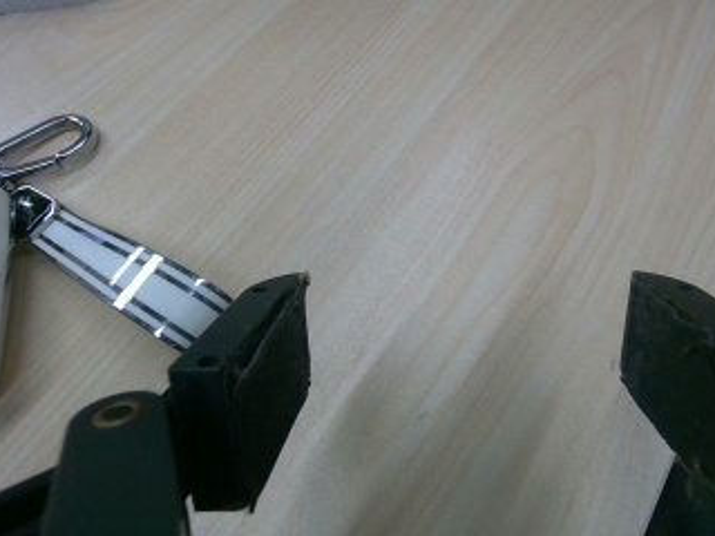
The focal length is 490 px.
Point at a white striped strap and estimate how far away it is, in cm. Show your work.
Location: (150, 289)
Edges: (110, 304), (144, 248)
Apparent span = sqrt((144 - 110)^2 + (304 - 248)^2) = 66 px
Actual span: about 1.6 cm
Depth = focal length * actual span / apparent span = 490 * 1.6 / 66 = 11.9 cm
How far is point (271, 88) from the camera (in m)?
0.18
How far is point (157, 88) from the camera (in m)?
0.18
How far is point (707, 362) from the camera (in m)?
0.07
